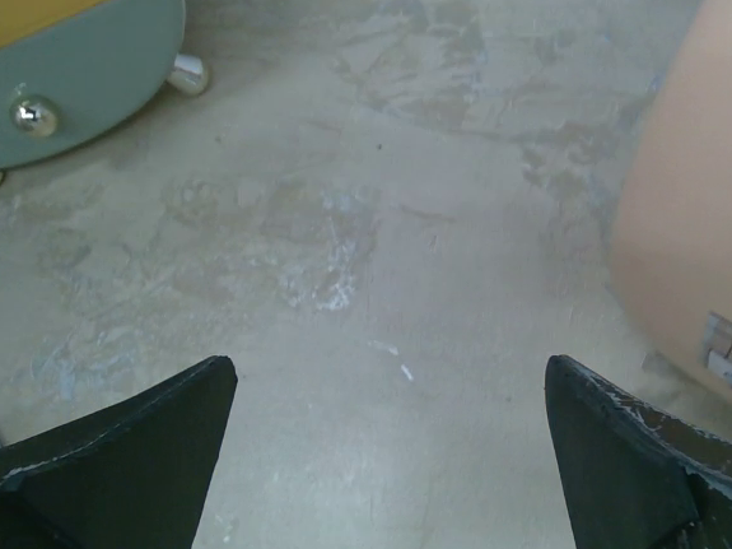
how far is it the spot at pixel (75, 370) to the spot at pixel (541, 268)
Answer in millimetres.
273 millimetres

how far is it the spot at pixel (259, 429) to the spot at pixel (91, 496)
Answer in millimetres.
218 millimetres

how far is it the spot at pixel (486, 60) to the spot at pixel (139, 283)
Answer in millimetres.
255 millimetres

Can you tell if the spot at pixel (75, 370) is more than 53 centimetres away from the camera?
no

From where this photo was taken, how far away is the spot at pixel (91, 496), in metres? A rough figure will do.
0.09 metres

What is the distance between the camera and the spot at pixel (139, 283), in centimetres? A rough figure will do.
34 centimetres

